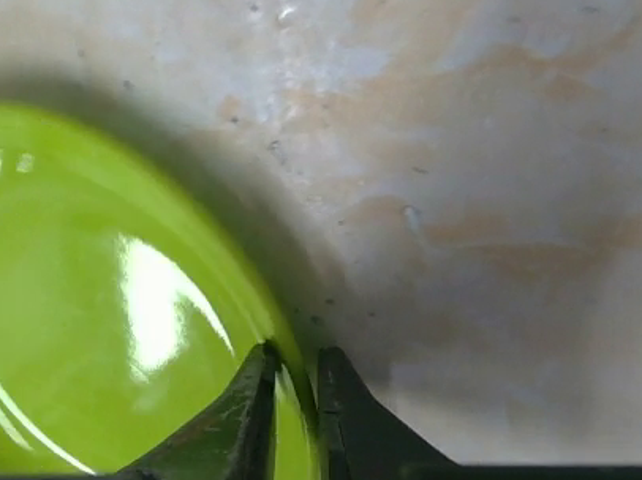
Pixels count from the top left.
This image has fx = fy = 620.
From the camera's viewpoint, the farther of the spot at (253, 370) and the spot at (570, 67) is the spot at (253, 370).
Judging by eye, the spot at (49, 226) is 16.2 cm from the camera.
In this image, the depth of the spot at (326, 45) is roughly 10.9 cm.
The camera's distance to the spot at (37, 371) comes out to 19.6 cm.
